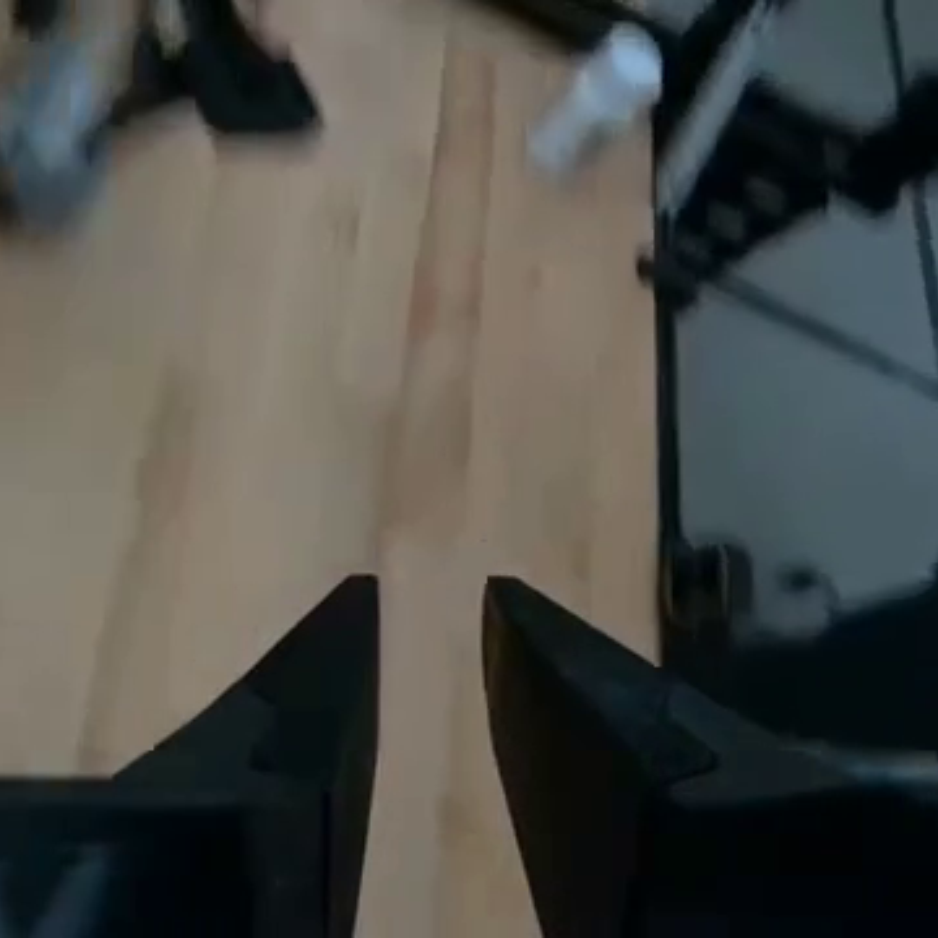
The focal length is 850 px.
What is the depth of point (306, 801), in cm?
5.5
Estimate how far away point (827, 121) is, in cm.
77.5
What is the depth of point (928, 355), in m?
2.35
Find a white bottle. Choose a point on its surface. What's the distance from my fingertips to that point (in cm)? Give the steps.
Where the fingertips would meet: pixel (446, 625), depth ≈ 11.0 cm
White bottle: pixel (613, 92), depth ≈ 55.2 cm
Forward = object depth - fingertip depth = 55.2 - 11.0 = 44.2 cm
Right of the fingertips ≈ 15.2 cm
Down from the fingertips ≈ -27.2 cm
Straight-line distance = sqrt(forward^2 + right^2 + down^2) = sqrt(44.2^2 + 15.2^2 + (-27.2)^2) = 54.1 cm
